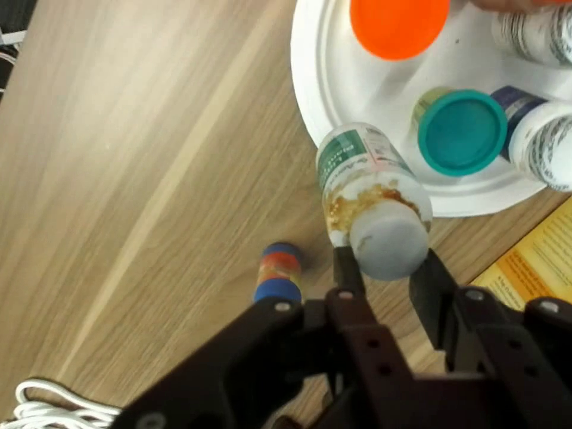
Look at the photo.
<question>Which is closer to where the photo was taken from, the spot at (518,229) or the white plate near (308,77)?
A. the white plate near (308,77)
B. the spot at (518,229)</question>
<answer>A</answer>
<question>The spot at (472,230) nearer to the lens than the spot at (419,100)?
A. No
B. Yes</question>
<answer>A</answer>
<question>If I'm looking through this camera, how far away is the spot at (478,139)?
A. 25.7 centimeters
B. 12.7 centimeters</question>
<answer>A</answer>
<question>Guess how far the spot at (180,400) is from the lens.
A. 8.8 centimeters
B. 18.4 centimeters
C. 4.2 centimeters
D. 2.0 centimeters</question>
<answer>A</answer>
